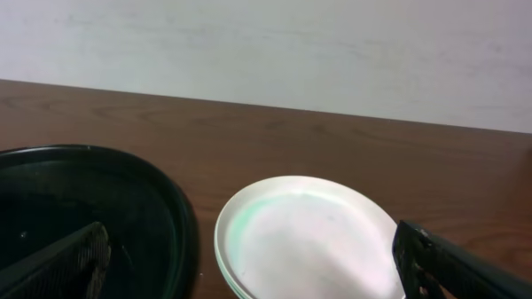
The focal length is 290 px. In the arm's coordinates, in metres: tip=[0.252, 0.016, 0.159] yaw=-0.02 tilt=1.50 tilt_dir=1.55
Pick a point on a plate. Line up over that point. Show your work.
Plate: at (304, 234)
Going straight down, the gripper lands: below the picture
Gap right in the picture ≈ 0.069 m
Gap up in the picture ≈ 0.157 m
Picture right, in the arm's axes = (cos(yaw), sin(yaw)) = (cos(-0.02), sin(-0.02)) = (1.000, -0.020)
Picture up, in the arm's axes = (-sin(yaw), cos(yaw)) = (0.020, 1.000)
Move = gap right * picture right + gap up * picture up = 0.069 * (1.000, -0.020) + 0.157 * (0.020, 1.000) = (0.072, 0.156) m
Target = tip + move = (0.252, 0.016) + (0.072, 0.156) = (0.324, 0.172) m
Distance to move = sqrt(0.072^2 + 0.156^2) = 0.172 m
Lined up before the move (within 0.02 m)? 0.172 >= 0.02, so no
